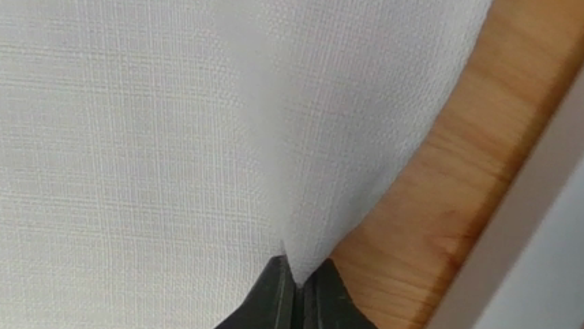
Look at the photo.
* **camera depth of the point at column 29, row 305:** 16.0 cm
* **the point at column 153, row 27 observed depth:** 14.1 cm
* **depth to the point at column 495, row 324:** 14.8 cm
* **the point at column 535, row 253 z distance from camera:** 14.3 cm
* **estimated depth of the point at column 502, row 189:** 15.9 cm
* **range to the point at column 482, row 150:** 15.6 cm
